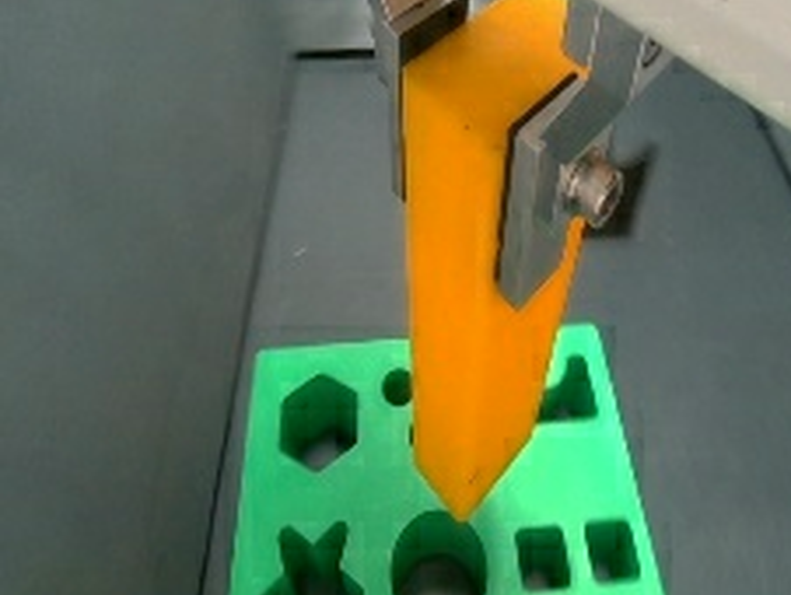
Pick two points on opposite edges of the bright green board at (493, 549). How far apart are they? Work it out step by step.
Real size ≈ 22.8 cm
Opposite edges: (236, 549), (649, 549)
Apparent size = 649 − 236 = 413 px
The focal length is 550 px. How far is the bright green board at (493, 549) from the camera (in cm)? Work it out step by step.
Depth = focal length × real size ÷ apparent size = 550 × 22.8 ÷ 413 = 30.4 cm
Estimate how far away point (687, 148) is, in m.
0.548
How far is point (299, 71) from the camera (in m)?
0.606
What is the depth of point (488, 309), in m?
0.147
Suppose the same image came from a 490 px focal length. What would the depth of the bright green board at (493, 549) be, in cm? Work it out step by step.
Depth = focal length × real size ÷ apparent size = 490 × 22.8 ÷ 413 = 27.1 cm
